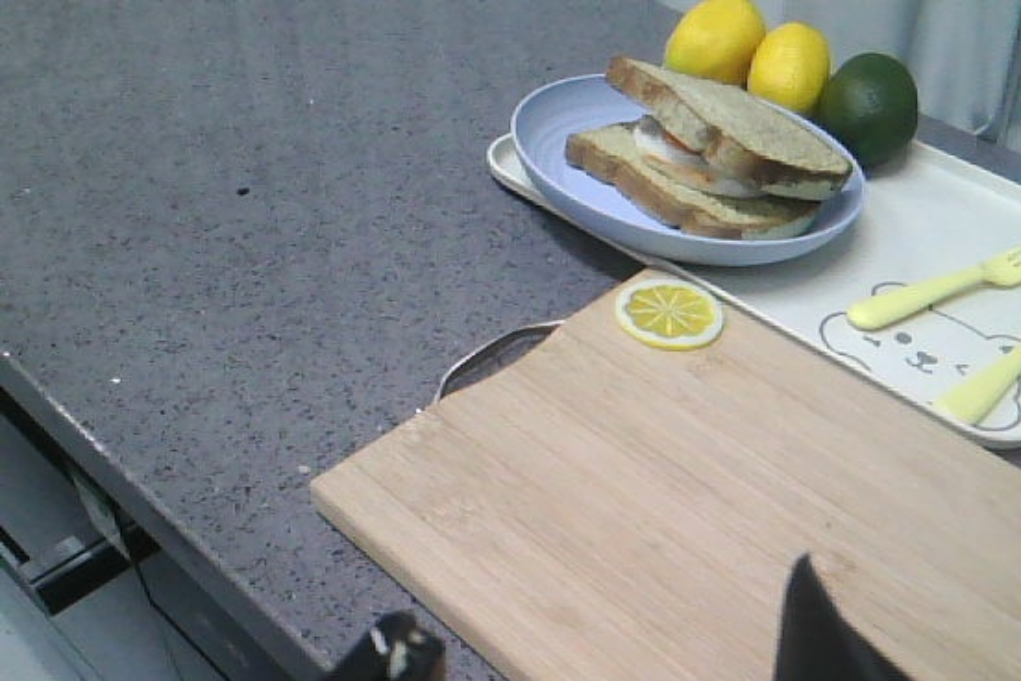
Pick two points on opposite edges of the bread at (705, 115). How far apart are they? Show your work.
Real span ≈ 16.1 cm
Endpoints: (611, 64), (839, 188)
Apparent span = √((839 − 611)² + (188 − 64)²) = 260 px
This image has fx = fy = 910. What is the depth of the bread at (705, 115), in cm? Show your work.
Depth = focal length × real span / apparent span = 910 × 16.1 / 260 = 56.4 cm
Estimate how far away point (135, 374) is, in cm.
43.6
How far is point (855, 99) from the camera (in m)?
0.617
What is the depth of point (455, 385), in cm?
45.1
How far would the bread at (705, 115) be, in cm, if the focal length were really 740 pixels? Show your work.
Depth = focal length × real span / apparent span = 740 × 16.1 / 260 = 45.8 cm
